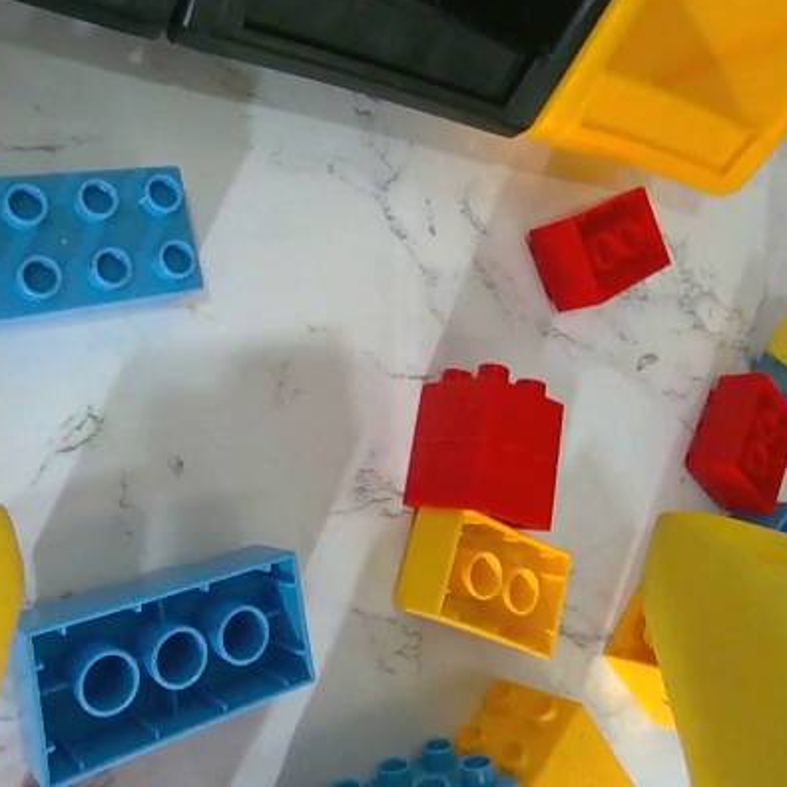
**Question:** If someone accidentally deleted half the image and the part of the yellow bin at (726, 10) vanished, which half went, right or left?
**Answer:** Right.

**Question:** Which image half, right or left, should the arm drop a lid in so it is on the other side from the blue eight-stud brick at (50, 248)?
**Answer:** Right.

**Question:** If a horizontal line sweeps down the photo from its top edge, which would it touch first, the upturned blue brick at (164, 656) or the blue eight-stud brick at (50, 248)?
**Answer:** The blue eight-stud brick.

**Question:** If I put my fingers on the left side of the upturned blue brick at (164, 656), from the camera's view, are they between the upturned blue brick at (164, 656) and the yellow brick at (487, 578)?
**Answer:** No.

